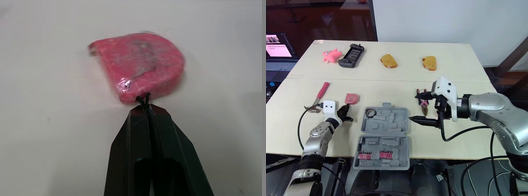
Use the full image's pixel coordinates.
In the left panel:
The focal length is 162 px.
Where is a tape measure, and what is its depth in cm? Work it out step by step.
Location: (141, 65)
Edge pixels: (105, 74), (183, 55)
Size in the image = √((183 - 105)² + (74 - 55)²) = 80 px
Physical size ≈ 5.6 cm
Depth = focal length × physical size / size in the image = 162 × 5.6 / 80 = 11.3 cm
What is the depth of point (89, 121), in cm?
9.4
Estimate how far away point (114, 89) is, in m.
0.102
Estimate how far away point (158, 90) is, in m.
0.102
